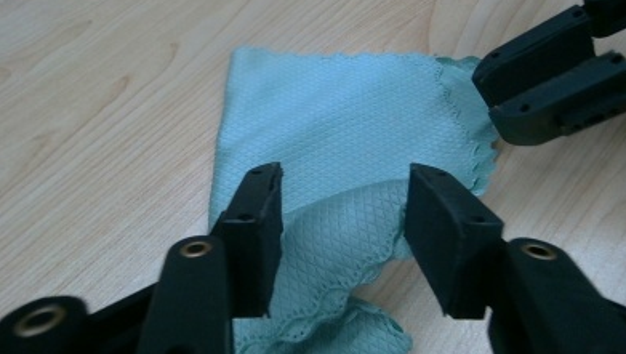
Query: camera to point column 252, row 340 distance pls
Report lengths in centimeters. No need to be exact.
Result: approx. 10 cm
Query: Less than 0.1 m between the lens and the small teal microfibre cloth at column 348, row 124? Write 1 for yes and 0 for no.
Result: 0
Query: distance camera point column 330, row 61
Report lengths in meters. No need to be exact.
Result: approx. 0.18 m
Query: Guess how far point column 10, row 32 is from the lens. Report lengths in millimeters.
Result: approx. 204 mm
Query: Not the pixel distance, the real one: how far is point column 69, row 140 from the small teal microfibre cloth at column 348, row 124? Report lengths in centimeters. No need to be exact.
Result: approx. 14 cm
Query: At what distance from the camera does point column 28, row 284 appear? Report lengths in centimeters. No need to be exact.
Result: approx. 14 cm
